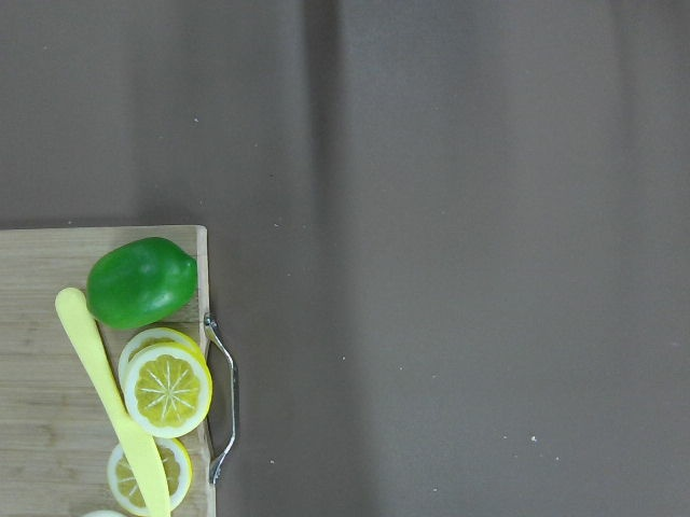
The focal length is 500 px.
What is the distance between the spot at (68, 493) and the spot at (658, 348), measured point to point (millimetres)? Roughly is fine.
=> 410
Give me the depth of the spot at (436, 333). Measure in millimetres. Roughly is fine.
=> 334
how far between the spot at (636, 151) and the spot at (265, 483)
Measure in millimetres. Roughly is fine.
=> 332
